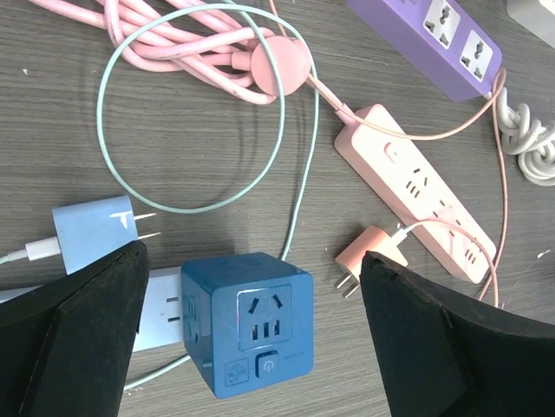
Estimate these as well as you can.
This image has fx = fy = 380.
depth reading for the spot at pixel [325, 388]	0.322 m
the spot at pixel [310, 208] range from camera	0.304 m
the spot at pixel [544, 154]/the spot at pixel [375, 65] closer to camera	the spot at pixel [375, 65]
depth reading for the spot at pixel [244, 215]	0.278 m
